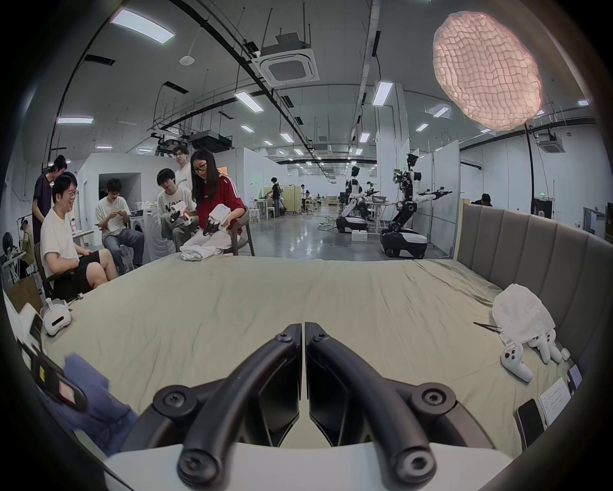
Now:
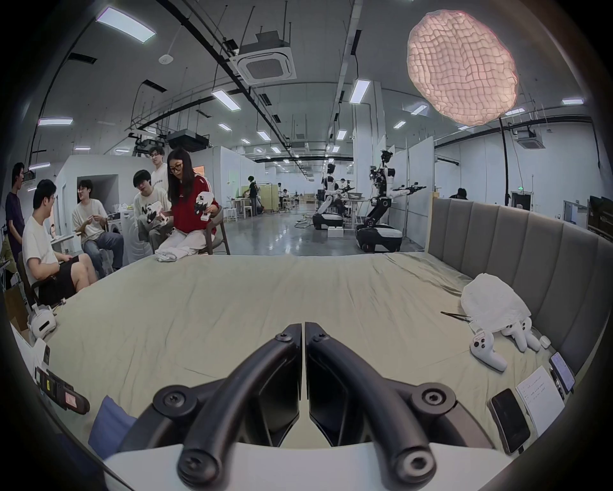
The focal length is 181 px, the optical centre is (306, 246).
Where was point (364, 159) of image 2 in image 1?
[387, 162]
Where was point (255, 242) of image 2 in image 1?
[277, 243]
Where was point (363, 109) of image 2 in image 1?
[385, 112]
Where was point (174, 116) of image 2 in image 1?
[196, 117]
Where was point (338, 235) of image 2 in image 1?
[362, 239]
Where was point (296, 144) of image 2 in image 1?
[318, 147]
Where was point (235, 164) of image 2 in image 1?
[258, 165]
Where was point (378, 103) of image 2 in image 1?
[400, 105]
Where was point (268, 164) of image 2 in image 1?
[291, 166]
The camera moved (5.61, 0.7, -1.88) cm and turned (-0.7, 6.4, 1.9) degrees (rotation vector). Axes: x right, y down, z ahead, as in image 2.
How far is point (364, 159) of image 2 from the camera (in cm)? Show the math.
In image 1: (387, 162)
Lens distortion: too large to triangulate
Depth by eye ~ 539.1 cm
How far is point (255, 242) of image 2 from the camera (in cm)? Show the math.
In image 1: (277, 243)
Lens distortion: small
Corrected for the turn = (277, 243) rotated by (0.7, -6.4, -1.9) degrees = (256, 242)
Disparity in x = 256 - 255 = 1 px, too small to triangulate
Depth by eye ~ 341.4 cm
